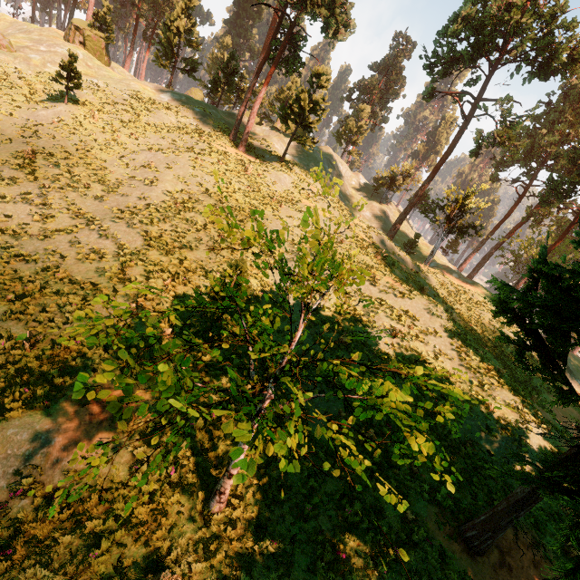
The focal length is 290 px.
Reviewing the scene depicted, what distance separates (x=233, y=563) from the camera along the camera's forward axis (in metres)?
6.30

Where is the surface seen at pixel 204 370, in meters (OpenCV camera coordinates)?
(-2.95, 2.76, 9.99)

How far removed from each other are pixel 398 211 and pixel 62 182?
48683mm

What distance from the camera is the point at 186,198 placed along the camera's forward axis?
58.3 ft

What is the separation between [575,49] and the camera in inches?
942

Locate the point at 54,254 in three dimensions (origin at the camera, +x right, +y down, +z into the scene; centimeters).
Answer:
(-1006, -153, 1241)

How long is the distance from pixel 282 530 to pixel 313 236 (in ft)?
24.2

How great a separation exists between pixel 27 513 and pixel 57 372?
3.29m

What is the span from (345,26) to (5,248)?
3066 centimetres

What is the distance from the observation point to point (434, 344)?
15.0m

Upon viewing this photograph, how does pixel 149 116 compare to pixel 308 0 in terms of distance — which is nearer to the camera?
pixel 308 0

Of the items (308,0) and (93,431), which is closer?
(93,431)

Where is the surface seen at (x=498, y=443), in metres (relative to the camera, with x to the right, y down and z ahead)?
(8.20, 6.03, 11.38)

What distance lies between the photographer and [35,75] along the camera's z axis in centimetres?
2570

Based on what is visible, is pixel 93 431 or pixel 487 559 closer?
pixel 93 431

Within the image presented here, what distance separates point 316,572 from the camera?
21.2ft

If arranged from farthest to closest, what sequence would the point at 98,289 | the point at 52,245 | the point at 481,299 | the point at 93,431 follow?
the point at 481,299 → the point at 52,245 → the point at 98,289 → the point at 93,431

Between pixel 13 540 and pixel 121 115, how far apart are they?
2947 cm

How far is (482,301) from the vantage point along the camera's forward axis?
3145 cm

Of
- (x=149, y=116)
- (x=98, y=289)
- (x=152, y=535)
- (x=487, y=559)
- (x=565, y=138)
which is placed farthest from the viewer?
(x=565, y=138)

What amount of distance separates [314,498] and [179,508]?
131 inches

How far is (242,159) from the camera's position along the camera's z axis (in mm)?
26203

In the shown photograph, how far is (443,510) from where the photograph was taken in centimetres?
860
